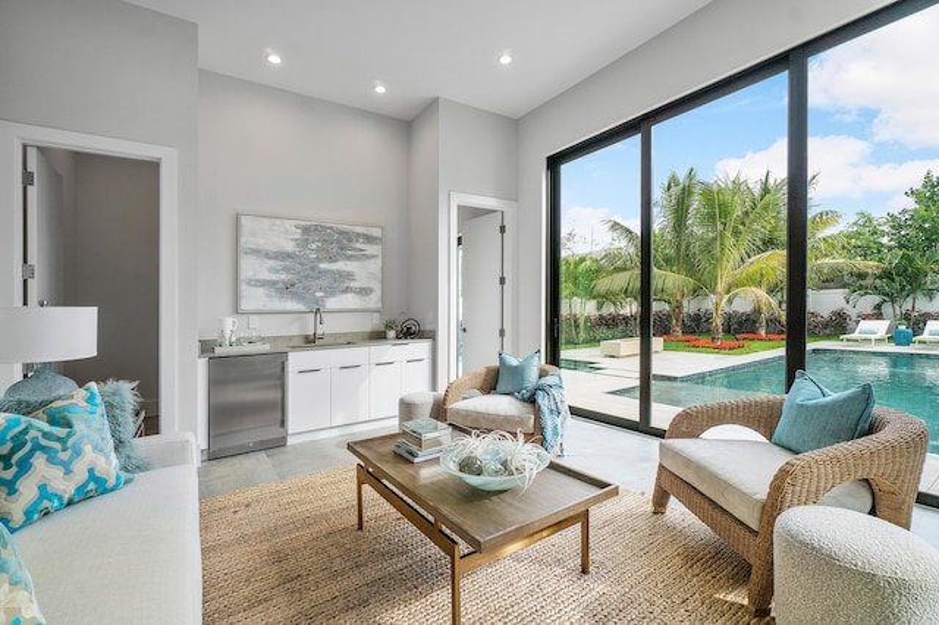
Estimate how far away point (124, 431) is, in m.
1.828
